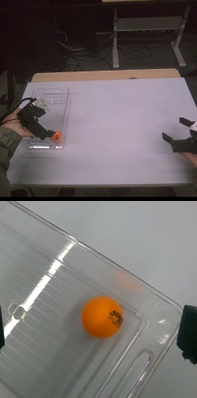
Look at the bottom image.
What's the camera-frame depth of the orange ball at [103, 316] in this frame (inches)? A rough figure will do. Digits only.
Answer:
6
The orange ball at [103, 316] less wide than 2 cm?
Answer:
no
